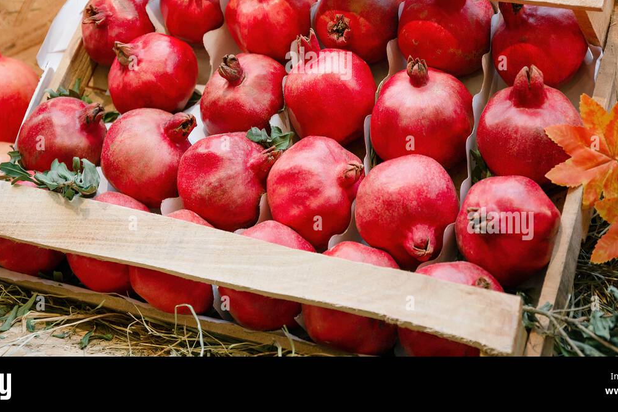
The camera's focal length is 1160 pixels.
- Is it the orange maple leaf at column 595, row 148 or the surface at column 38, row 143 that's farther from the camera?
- The surface at column 38, row 143.
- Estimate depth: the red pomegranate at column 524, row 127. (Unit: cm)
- 103.4 cm.
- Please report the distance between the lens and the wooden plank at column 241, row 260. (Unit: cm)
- 99.1 cm.
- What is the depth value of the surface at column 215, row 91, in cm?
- 115.6 cm.
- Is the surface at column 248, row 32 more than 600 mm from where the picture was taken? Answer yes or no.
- Yes.
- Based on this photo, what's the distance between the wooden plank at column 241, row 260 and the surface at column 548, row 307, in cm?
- 25.9 cm.
